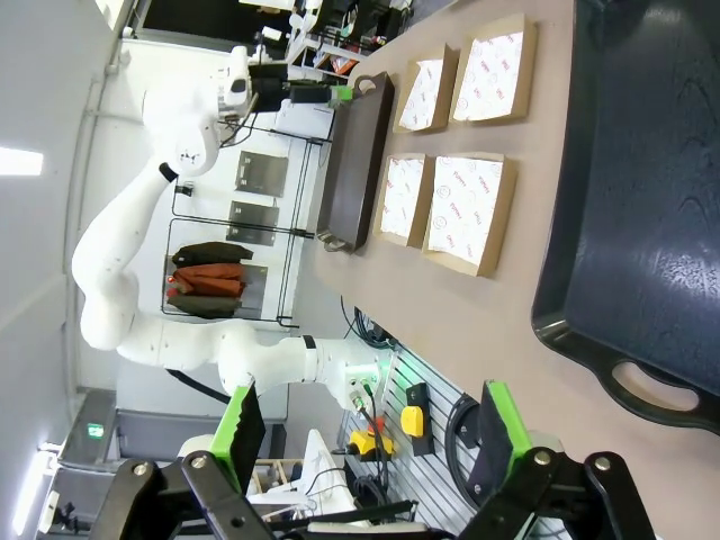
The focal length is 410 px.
- Of the two, the spot at <100, 143> and the spot at <468, 474>, which is closest to the camera? Tell me briefly.
- The spot at <468, 474>, I think.
- depth of the spot at <315, 460>
Roughly is fine. Tell me briefly.
- 1.1 m or so.
- Estimate the distance that separates the spot at <295, 360> and the spot at <100, 143>. Roughly is fine. Tell me briefly.
- My estimate is 3.6 m.
